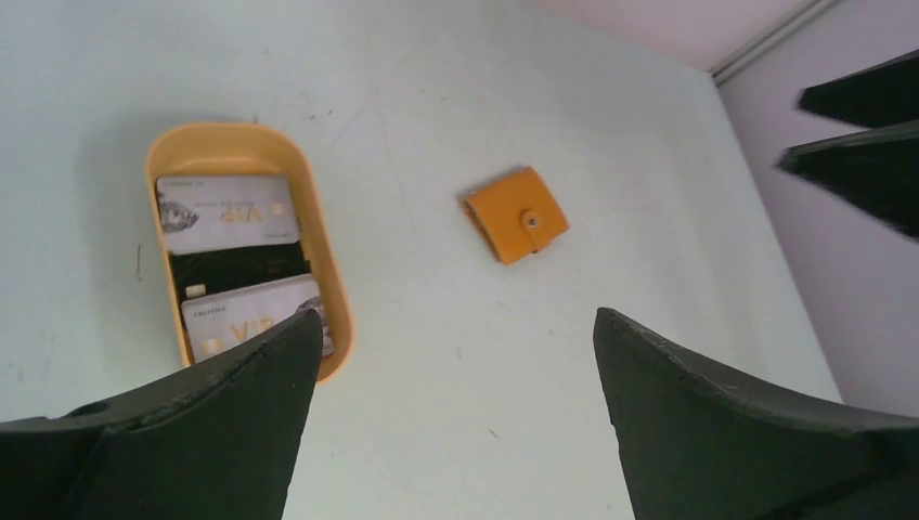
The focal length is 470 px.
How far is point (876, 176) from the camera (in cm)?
24.1
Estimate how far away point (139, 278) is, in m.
0.295
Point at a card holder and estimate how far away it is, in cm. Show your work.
Location: (515, 213)
Edges: (495, 182), (538, 251)
Size in the image = √((538 − 495)² + (251 − 182)²) = 81 px
True size ≈ 8.0 cm
Depth = focal length × true size / size in the image = 470 × 8.0 / 81 = 46.4 cm
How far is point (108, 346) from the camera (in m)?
0.276
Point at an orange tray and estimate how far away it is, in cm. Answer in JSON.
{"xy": [202, 148], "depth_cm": 32.6}
